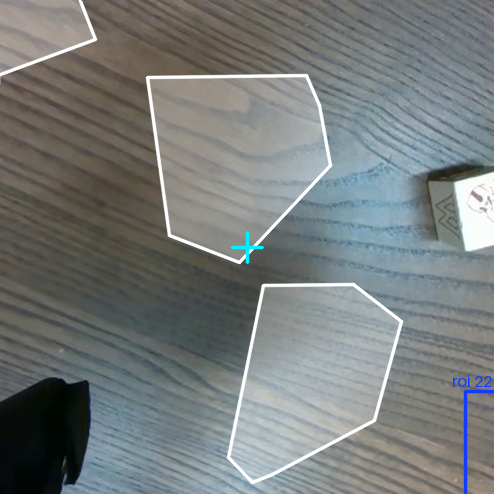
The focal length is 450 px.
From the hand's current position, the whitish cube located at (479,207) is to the right.
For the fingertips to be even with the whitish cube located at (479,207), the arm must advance 10.7cm.
